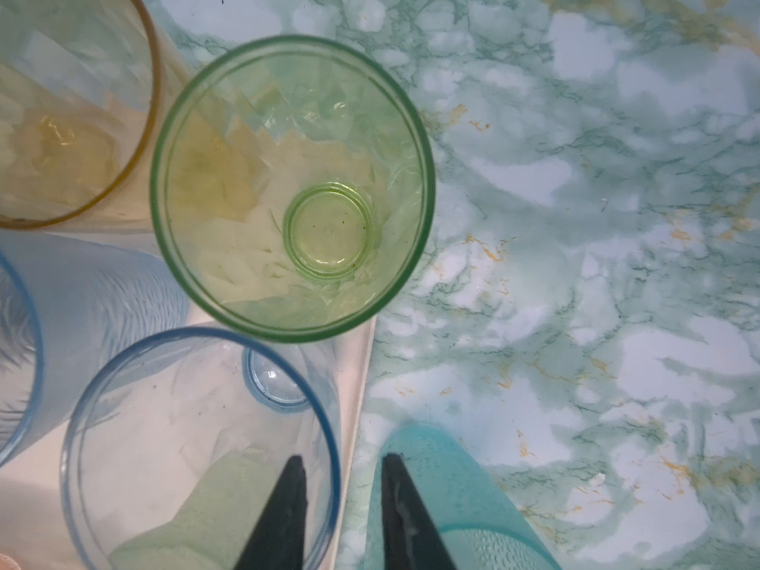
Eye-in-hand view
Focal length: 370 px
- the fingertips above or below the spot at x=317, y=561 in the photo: above
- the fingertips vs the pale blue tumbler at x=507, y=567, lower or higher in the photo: higher
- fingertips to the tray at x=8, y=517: 295 mm
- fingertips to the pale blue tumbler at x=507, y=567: 85 mm
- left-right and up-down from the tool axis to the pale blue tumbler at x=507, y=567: right by 61 mm, down by 59 mm
